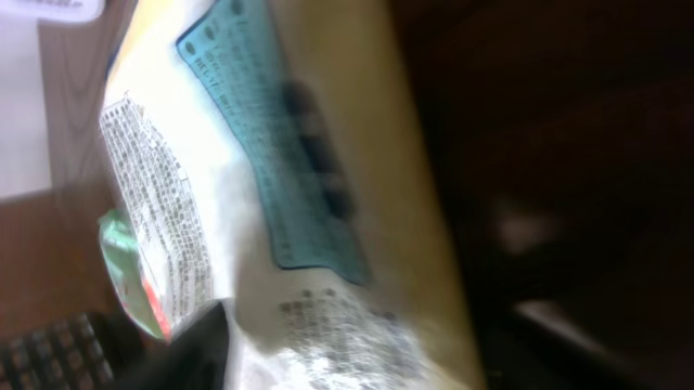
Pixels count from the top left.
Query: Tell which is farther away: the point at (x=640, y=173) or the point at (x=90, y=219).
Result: the point at (x=90, y=219)
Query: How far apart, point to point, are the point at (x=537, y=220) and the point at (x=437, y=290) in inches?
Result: 1.0 inches
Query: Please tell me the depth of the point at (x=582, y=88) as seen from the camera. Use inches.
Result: 2.5 inches
